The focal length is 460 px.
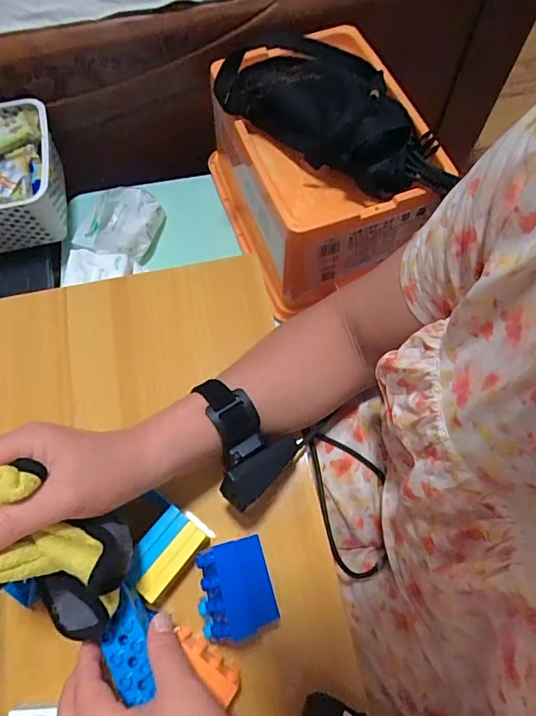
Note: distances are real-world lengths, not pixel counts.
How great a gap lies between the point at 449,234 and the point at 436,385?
103 mm

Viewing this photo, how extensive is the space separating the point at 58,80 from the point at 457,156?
0.888 m

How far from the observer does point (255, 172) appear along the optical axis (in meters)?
0.620

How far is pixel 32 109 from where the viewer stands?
72.1cm

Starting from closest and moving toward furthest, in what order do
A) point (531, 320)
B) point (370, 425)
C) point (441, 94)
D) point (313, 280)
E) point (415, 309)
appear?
point (531, 320) → point (415, 309) → point (370, 425) → point (313, 280) → point (441, 94)

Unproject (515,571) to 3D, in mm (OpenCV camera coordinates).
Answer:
(143, 123, 264)

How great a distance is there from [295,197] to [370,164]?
3.99 inches

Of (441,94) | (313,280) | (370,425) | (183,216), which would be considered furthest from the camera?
(441,94)

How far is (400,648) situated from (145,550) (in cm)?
23.2

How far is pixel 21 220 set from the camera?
0.682 metres

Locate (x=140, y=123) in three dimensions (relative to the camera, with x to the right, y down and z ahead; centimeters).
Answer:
(-23.5, -43.2, 84.5)

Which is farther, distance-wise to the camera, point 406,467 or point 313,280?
point 313,280

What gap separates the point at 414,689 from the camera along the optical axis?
14.77 inches

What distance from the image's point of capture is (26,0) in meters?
0.683

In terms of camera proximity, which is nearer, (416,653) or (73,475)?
(73,475)

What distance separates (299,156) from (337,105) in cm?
8.3

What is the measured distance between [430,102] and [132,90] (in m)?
0.603

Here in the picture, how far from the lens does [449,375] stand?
1.038ft

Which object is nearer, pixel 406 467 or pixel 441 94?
pixel 406 467

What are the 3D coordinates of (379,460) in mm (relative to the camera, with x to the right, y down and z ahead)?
(108, 99, 446)

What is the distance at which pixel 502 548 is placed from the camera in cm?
29.2

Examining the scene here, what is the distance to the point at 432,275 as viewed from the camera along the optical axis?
0.326 meters

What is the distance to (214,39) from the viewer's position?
76.5cm
